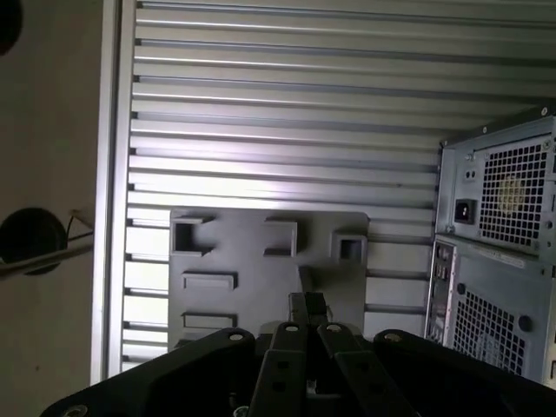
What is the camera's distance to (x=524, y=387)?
0.09 m

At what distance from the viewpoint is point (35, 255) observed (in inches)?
46.02

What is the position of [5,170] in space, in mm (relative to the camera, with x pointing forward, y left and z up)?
(1177, 947, 144)

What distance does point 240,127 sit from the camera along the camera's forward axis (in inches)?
14.75

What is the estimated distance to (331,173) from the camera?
374 millimetres

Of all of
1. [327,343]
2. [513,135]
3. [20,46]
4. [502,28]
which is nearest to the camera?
[327,343]

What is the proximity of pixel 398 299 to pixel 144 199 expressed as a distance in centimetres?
30.4

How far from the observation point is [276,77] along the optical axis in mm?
370

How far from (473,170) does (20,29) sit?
1.45m

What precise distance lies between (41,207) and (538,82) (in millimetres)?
1375

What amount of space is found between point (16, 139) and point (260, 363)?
141.2 cm

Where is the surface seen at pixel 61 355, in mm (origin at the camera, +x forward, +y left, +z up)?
(1196, 766, -506)

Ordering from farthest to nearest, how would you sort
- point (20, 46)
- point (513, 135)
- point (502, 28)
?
point (20, 46)
point (502, 28)
point (513, 135)

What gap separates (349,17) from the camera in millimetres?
362

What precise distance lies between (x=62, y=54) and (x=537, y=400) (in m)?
1.44

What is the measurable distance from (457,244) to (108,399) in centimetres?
31.5

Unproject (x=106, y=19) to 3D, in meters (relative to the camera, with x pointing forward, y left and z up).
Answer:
(0.369, 0.187, 0.209)

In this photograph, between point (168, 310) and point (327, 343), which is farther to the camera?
point (168, 310)

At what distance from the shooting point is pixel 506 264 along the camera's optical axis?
247mm

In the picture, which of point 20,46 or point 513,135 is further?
point 20,46

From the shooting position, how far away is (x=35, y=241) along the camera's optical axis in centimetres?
116.4

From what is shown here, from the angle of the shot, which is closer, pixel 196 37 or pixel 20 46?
pixel 196 37

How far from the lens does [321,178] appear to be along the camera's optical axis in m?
0.38
